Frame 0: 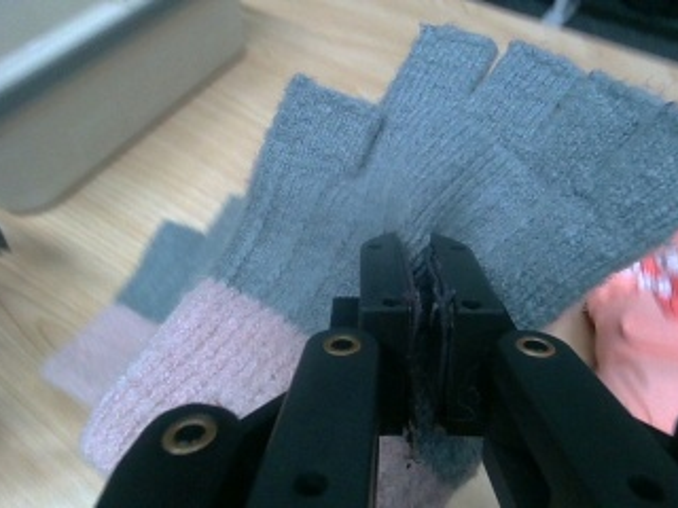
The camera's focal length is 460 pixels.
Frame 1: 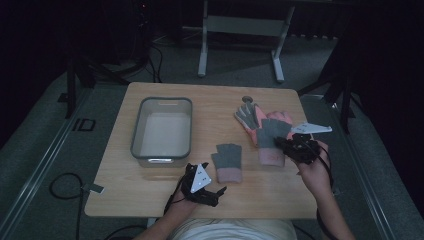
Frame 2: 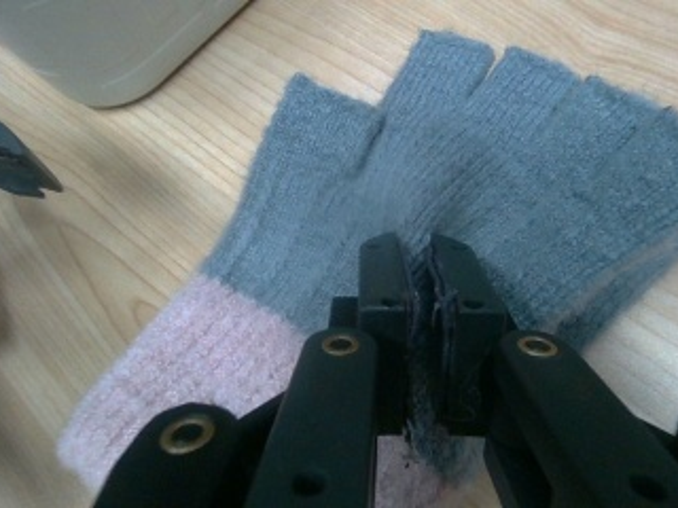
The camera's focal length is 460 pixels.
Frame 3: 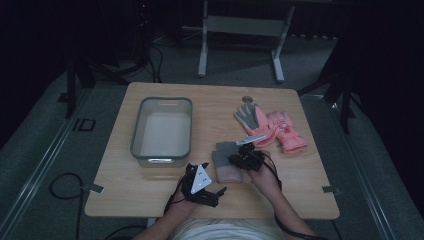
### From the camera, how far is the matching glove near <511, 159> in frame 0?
It's about 10.2 cm away.

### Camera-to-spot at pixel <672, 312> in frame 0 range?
Maybe 22.2 cm.

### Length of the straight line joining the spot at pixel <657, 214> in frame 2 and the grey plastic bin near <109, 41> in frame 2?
18.2 cm or so.

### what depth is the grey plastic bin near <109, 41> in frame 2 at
The depth is 17.1 cm.

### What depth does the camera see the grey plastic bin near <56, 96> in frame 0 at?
Roughly 28.9 cm from the viewpoint.

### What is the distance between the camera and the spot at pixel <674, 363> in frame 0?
Roughly 20.1 cm.

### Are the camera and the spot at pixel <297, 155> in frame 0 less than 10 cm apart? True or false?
False

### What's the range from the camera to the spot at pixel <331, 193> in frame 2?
I'd estimate 11.0 cm.

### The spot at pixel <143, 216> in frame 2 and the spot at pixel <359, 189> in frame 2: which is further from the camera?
The spot at pixel <143, 216> in frame 2, by depth.

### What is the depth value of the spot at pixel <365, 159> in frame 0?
Estimated at 11.9 cm.

